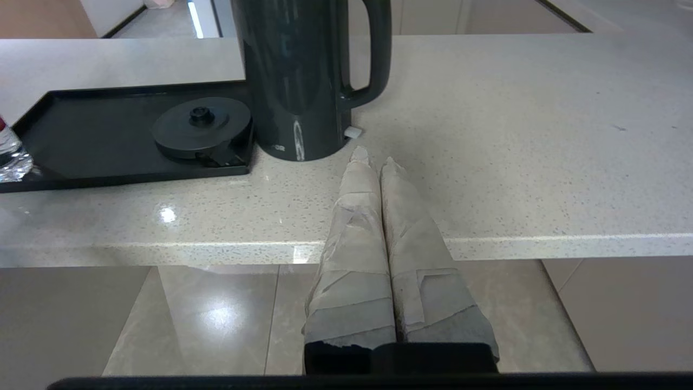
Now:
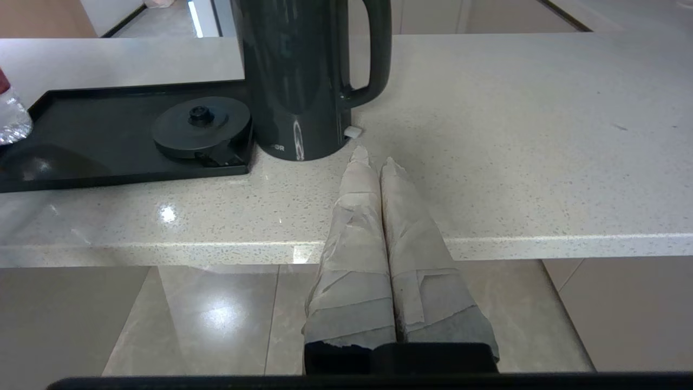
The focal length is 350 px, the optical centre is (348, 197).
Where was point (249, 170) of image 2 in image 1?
[250, 170]
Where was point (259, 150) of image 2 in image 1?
[259, 151]
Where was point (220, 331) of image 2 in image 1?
[220, 332]
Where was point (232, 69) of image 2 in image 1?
[233, 69]
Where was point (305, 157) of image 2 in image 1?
[305, 157]
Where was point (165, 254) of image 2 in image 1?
[166, 254]
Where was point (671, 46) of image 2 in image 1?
[670, 47]
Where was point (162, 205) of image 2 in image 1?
[162, 205]
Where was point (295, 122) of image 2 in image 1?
[296, 123]
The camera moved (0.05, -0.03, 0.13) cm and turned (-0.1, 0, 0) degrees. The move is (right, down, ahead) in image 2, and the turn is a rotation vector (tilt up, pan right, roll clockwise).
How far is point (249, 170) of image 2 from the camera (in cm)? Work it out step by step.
Match in image 1: (250, 170)
Lens distortion: small
Without the rotation = (250, 170) rotated by (0.1, 0, 0) degrees = (250, 169)
Shift in x = 250 − 249 = 1 px, too small to triangulate
Depth by eye ≈ 44.5 cm
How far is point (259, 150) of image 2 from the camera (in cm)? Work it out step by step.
Match in image 1: (259, 151)
Lens distortion: small
Without the rotation = (259, 151) rotated by (0.1, 0, 0) degrees = (259, 150)
Shift in x = 259 − 259 = 0 px, too small to triangulate
Depth by eye ≈ 47.6 cm
